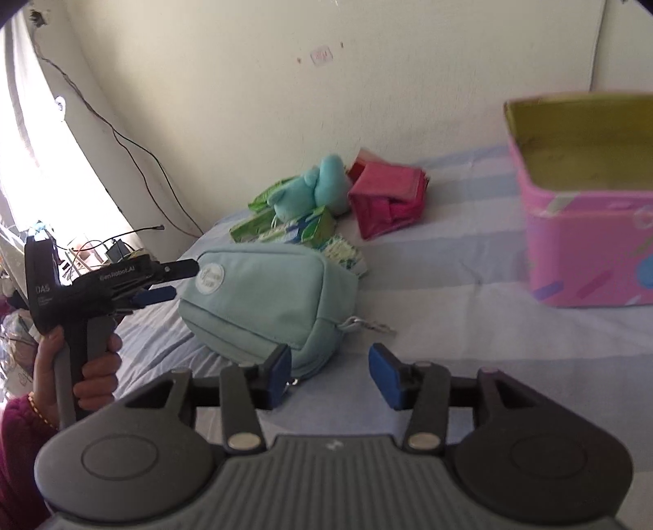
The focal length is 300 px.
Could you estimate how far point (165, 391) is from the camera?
7.6 cm

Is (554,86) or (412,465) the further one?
(554,86)

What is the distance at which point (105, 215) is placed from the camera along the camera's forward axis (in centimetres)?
60.6

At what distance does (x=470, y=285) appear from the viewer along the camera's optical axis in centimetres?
22.6

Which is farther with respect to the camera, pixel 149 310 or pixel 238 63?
pixel 149 310

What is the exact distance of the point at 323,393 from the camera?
211mm

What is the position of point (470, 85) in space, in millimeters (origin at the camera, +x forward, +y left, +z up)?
(311, -180, 258)

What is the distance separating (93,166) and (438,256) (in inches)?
31.22

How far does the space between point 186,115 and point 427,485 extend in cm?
63.1

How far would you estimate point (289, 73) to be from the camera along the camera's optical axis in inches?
14.79

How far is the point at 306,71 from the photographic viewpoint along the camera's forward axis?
0.367m

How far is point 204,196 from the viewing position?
1.992 feet

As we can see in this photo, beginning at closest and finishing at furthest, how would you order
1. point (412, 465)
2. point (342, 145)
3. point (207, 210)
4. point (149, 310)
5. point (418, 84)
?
point (412, 465), point (418, 84), point (342, 145), point (149, 310), point (207, 210)

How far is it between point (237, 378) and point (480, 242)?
249 millimetres

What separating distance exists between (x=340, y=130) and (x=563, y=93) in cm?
34.0

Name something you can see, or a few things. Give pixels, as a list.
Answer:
- open pink tin [588,244]

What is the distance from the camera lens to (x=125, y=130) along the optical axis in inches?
20.86

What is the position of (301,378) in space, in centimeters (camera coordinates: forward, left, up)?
(23.0, 2.5, -7.7)
